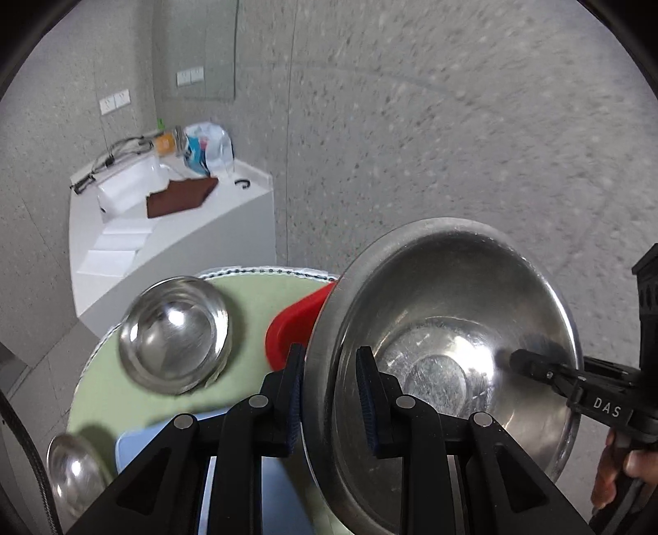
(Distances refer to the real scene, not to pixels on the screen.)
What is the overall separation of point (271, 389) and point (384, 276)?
7.4 cm

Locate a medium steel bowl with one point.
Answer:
(174, 333)

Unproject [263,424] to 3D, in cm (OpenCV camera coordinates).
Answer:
(-2.0, 4.1, 6.6)

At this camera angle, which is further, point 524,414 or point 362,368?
point 524,414

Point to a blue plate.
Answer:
[137, 443]

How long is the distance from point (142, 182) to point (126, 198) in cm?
11.9

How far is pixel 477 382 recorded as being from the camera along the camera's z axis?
0.16m

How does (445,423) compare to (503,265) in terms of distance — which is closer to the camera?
(445,423)

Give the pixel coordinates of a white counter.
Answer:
(173, 231)

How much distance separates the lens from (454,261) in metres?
0.14

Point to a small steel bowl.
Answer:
(70, 473)

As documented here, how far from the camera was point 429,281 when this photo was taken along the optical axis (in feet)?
0.49

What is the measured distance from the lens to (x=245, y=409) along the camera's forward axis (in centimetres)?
6.8

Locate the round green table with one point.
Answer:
(250,301)

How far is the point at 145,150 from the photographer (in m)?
0.85

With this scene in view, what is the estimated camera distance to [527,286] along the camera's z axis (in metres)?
0.14

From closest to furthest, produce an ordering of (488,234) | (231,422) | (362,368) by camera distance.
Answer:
1. (231,422)
2. (362,368)
3. (488,234)

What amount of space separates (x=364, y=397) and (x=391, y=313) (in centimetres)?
7.5

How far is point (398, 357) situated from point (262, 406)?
0.11 meters

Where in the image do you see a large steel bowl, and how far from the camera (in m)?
(448, 330), 0.168 m

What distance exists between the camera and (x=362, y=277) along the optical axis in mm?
110

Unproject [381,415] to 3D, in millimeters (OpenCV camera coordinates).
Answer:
(16, 38, 69)

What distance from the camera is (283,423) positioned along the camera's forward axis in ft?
0.22
